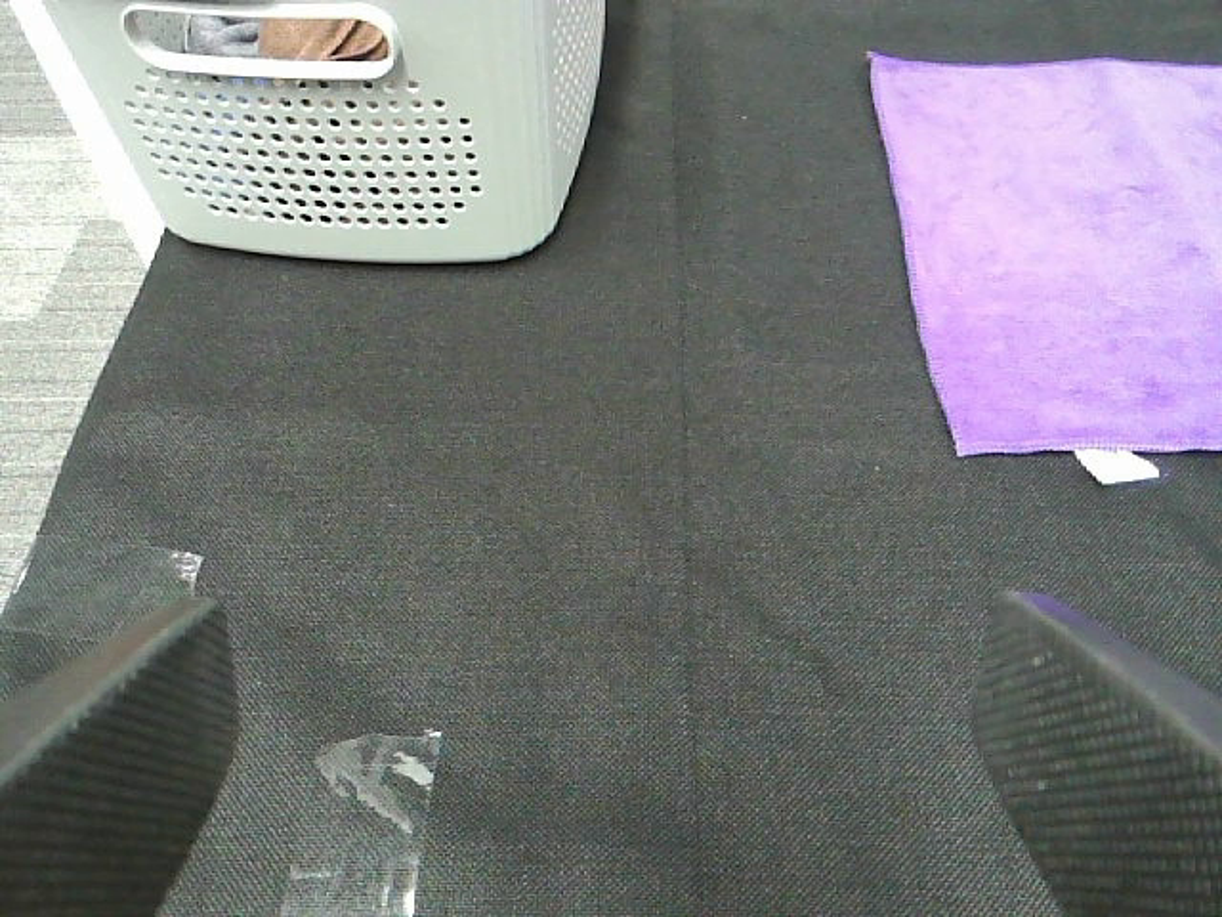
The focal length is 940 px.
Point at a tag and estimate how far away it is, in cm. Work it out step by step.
Pixel: (1114, 467)
Edge pixels: (1085, 467), (1156, 467)
Size in pixels = 1156 - 1085 = 71 px
Physical size ≈ 2.8 cm
Distance from the camera = focal length * physical size / size in pixels = 940 * 2.8 / 71 = 37.1 cm
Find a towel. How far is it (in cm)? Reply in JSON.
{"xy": [1058, 186], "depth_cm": 48.8}
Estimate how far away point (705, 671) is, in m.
0.33
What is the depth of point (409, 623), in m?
0.34
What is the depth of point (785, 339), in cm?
42.7
